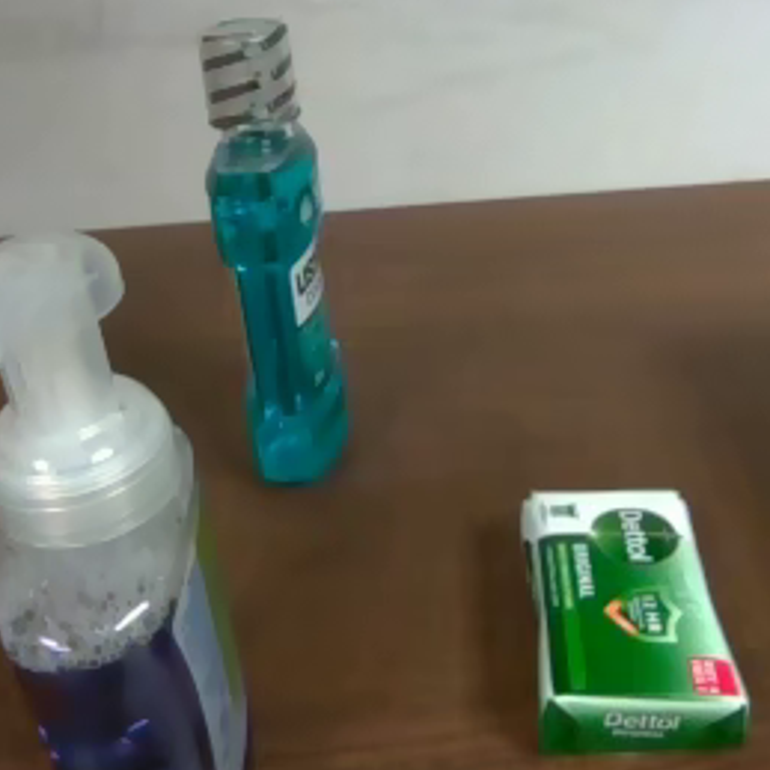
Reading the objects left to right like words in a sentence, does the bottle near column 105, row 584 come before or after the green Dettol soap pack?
before
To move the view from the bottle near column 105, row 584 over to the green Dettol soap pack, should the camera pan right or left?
right
